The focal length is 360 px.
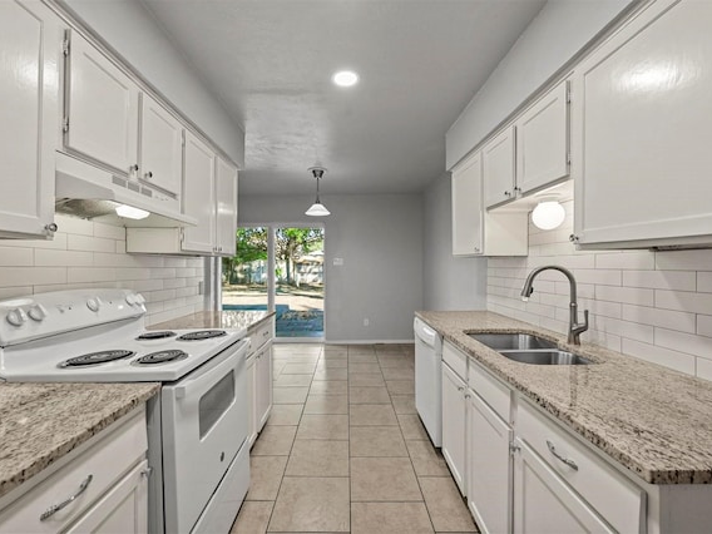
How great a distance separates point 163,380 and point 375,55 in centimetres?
199

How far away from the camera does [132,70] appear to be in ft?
5.40

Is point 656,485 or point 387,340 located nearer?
point 656,485

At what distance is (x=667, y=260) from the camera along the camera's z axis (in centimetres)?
145

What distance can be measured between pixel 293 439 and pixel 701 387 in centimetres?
242

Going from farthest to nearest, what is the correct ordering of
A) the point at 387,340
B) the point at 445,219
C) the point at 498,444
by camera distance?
1. the point at 387,340
2. the point at 445,219
3. the point at 498,444

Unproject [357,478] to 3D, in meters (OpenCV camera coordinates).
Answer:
(0.01, 1.33, 2.27)

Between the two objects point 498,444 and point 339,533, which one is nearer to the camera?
point 498,444

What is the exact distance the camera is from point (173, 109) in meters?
2.04

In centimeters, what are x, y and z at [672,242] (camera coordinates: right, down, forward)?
(96, -7, 112)

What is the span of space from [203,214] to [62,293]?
1063mm

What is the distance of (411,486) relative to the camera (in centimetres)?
219

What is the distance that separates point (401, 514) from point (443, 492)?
325 millimetres

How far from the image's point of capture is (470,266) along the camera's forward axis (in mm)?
3979

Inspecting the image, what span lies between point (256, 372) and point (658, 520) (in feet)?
7.48

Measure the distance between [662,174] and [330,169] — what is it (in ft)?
12.5

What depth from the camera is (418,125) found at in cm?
318

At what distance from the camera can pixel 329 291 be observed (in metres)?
6.17

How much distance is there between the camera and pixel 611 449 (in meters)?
0.83

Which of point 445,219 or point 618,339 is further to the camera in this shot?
point 445,219

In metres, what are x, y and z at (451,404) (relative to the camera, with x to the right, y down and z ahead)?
(0.58, 0.83, 2.20)

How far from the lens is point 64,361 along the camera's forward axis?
141 cm

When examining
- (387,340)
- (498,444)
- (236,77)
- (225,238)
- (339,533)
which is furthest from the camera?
(387,340)
